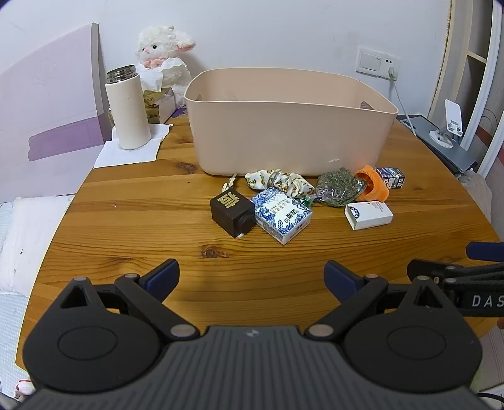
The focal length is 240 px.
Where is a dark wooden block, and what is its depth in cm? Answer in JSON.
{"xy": [232, 214], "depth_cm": 23.8}
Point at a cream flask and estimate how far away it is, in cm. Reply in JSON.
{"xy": [128, 114], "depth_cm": 34.4}
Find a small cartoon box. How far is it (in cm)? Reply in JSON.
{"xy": [391, 177], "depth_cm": 31.1}
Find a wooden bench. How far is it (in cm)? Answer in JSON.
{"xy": [126, 227], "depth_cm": 26.2}
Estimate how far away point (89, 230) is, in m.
0.255
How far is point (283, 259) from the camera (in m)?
0.237
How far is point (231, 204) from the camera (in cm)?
24.9
